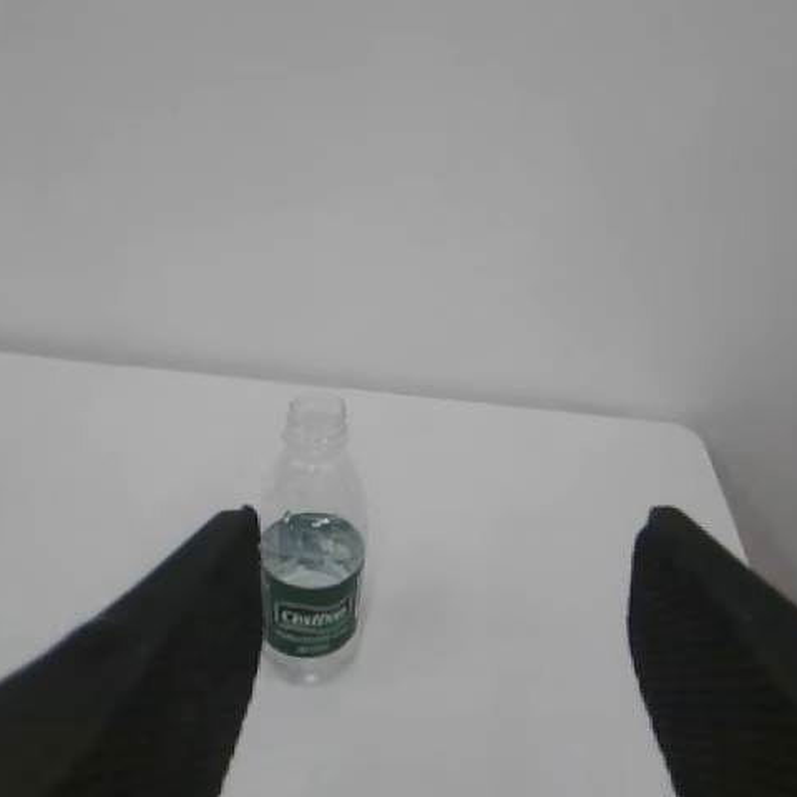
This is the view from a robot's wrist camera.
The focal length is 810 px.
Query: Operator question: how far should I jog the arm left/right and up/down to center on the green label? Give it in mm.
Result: left by 66 mm and down by 231 mm
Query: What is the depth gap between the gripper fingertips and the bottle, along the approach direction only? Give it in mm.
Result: 254 mm
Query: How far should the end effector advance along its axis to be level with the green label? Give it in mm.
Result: 243 mm
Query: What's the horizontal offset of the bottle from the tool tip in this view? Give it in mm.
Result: left by 63 mm
